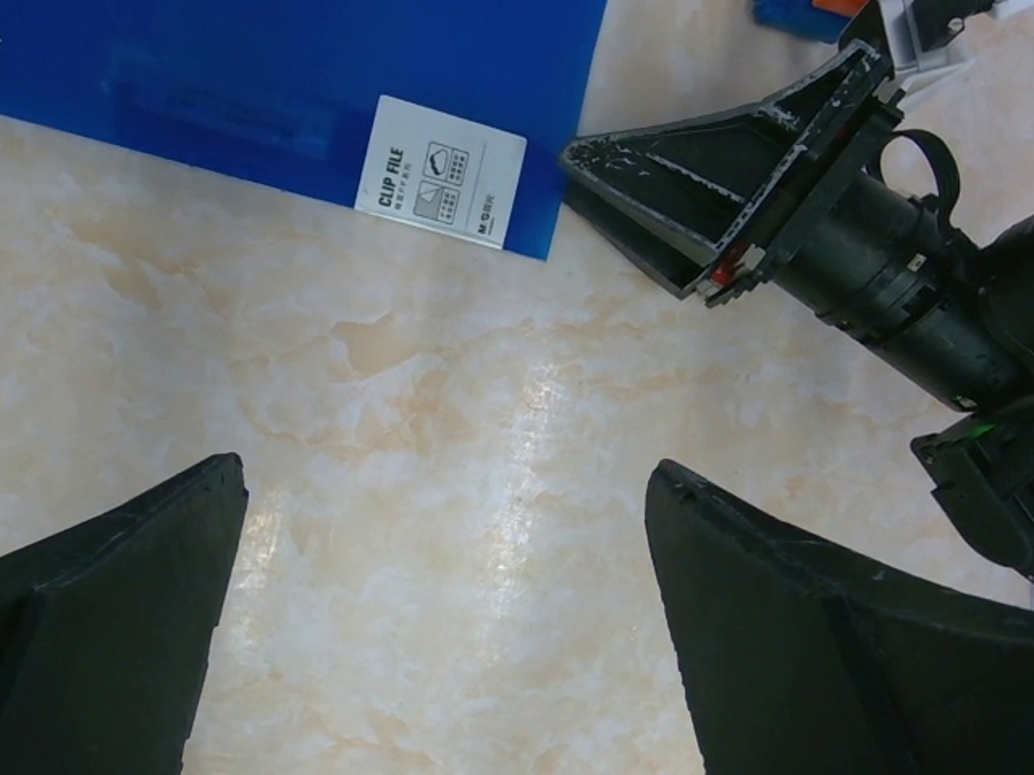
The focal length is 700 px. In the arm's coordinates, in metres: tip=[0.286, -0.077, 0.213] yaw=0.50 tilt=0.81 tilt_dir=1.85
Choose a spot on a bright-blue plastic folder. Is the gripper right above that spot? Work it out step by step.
Bright-blue plastic folder: at (233, 87)
Going straight down, the gripper lands at: (342, 393)
Offset right in the image ≈ -0.050 m
Offset up in the image ≈ 0.139 m
Image right, in the arm's axes = (cos(yaw), sin(yaw)) = (cos(0.50), sin(0.50)) = (0.878, 0.479)
Image up, in the arm's axes = (-sin(yaw), cos(yaw)) = (-0.479, 0.878)
Move = offset right × image right + offset up × image up = -0.050 × (0.878, 0.479) + 0.139 × (-0.479, 0.878) = (-0.110, 0.098) m
New position = tip + move = (0.286, -0.077) + (-0.110, 0.098) = (0.176, 0.021) m
Length of the move = √((-0.110)² + 0.098²) = 0.147 m
Lined up (within 0.02 m)? 0.147 ≥ 0.02, so no
